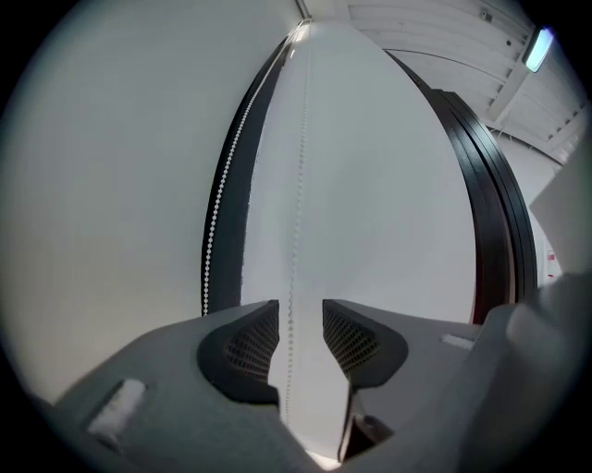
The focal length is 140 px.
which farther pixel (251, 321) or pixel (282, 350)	pixel (282, 350)
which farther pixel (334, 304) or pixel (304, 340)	pixel (304, 340)
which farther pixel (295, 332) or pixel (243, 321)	pixel (295, 332)
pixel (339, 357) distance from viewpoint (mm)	67
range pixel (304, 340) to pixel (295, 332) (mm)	15
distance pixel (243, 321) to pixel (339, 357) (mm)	62
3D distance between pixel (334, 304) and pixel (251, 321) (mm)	53
